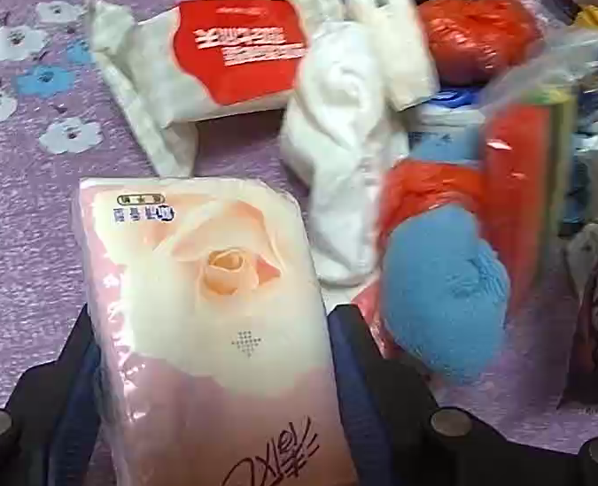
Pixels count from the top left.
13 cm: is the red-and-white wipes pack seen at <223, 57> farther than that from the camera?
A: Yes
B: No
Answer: A: Yes
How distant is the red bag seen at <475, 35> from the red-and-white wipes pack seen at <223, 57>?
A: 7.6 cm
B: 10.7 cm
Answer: B: 10.7 cm
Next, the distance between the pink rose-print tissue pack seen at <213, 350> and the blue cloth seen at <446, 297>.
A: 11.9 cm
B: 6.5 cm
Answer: B: 6.5 cm
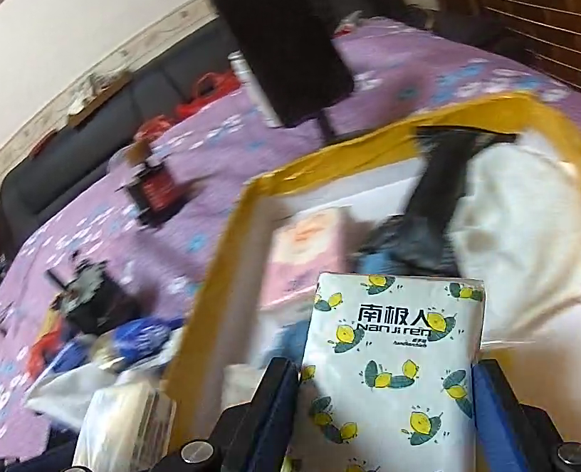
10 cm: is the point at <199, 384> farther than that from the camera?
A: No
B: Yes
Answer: B: Yes
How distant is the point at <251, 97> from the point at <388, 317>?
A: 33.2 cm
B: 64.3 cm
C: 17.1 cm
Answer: B: 64.3 cm
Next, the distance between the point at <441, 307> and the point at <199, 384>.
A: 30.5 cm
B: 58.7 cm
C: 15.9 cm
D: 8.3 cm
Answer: C: 15.9 cm
